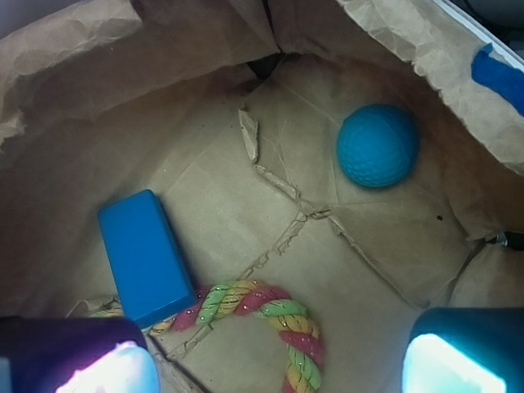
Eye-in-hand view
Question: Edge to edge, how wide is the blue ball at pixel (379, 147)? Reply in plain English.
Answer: Best guess: 0.039 metres.

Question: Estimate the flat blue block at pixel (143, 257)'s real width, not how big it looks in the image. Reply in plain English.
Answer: Close to 0.031 metres.

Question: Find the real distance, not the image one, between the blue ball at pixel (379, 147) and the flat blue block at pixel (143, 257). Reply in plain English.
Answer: ~0.119 metres

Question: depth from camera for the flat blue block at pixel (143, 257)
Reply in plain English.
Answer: Roughly 0.154 metres.

